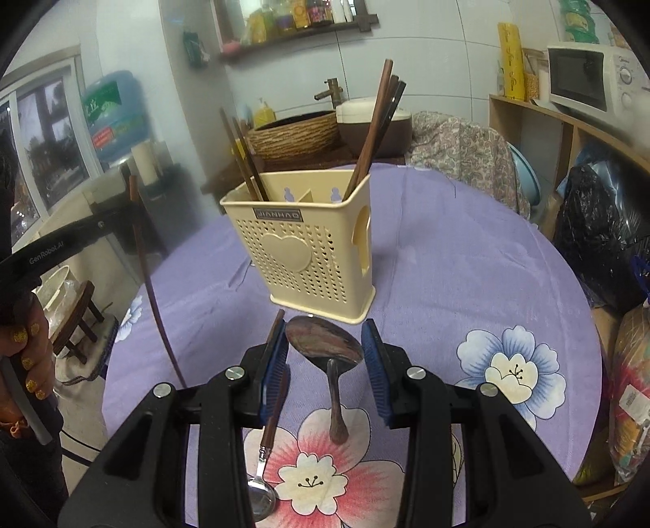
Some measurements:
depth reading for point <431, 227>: 38.3 cm
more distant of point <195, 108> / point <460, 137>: point <195, 108>
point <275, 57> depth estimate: 88.0 cm
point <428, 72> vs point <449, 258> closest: point <449, 258>
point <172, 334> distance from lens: 31.1 cm
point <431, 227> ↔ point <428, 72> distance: 95.7 cm
